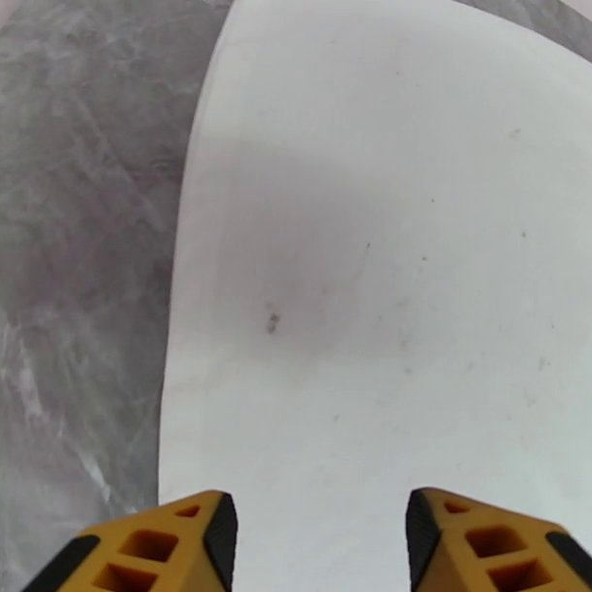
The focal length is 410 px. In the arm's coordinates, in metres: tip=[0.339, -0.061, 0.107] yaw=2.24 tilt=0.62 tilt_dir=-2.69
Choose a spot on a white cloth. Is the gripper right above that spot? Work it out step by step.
White cloth: pixel (449, 260)
Going straight down, the gripper lands at: (293, 433)
Gap right in the picture ≈ 0.082 m
Gap up in the picture ≈ 0.087 m
Picture right, in the arm's axes = (cos(yaw), sin(yaw)) = (cos(2.24), sin(2.24)) = (-0.620, 0.784)
Picture up, in the arm's axes = (-sin(yaw), cos(yaw)) = (-0.784, -0.620)
Move = gap right · picture right + gap up · picture up = 0.082 · (-0.620, 0.784) + 0.087 · (-0.784, -0.620) = (-0.119, 0.010) m
Target = tip + move = (0.339, -0.061) + (-0.119, 0.010) = (0.220, -0.051) m
Distance to move = √((-0.119)² + 0.010²) = 0.119 m
Lined up (within 0.02 m)? 0.119 ≥ 0.02, so no
